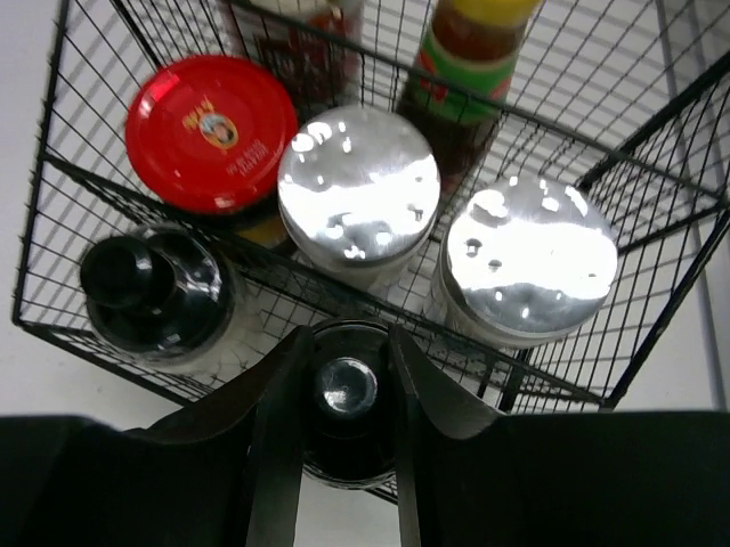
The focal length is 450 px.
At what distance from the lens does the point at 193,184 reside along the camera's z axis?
0.167m

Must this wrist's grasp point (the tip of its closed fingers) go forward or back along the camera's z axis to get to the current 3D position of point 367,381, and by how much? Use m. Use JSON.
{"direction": "back", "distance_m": 0.034}

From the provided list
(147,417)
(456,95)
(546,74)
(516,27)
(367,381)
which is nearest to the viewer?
(367,381)

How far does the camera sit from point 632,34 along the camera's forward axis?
1.274 feet

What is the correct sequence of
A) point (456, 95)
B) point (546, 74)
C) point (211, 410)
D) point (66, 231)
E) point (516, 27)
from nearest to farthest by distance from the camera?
1. point (211, 410)
2. point (516, 27)
3. point (456, 95)
4. point (66, 231)
5. point (546, 74)

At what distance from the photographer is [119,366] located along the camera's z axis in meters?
0.212

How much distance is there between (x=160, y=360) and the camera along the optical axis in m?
0.180

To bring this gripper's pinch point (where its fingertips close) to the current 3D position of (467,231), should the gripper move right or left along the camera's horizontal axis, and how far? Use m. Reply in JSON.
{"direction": "right", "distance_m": 0.039}

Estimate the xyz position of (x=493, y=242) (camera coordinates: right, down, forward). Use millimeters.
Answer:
(42, -12, 150)

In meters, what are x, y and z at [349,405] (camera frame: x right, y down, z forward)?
(-0.004, 0.032, 0.114)

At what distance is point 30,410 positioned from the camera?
1.013 ft

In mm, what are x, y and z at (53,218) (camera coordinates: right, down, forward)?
(-238, -44, 338)

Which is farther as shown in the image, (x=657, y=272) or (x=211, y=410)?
(x=657, y=272)

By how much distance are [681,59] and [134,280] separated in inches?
18.48

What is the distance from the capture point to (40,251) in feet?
1.085

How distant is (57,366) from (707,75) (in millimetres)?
422

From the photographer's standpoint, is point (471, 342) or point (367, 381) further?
point (471, 342)

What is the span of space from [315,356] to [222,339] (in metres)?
0.084

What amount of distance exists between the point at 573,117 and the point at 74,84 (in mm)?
408

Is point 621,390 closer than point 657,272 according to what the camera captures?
Yes

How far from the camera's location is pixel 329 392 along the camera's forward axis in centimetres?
11.5

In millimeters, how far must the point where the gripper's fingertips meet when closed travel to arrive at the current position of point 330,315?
175

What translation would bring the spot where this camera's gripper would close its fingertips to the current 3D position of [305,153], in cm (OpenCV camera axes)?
(-1.6, -6.2, 0.7)

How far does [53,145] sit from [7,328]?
14.5 centimetres

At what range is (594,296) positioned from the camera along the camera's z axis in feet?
0.486

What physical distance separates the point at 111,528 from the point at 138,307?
0.439ft

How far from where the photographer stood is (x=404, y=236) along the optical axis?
15.1 centimetres
